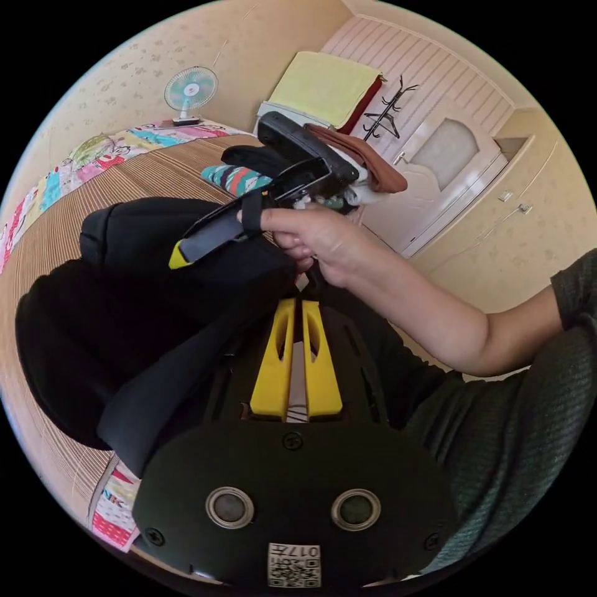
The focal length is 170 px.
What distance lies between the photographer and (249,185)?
0.415 metres

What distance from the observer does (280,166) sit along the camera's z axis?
44.3 centimetres
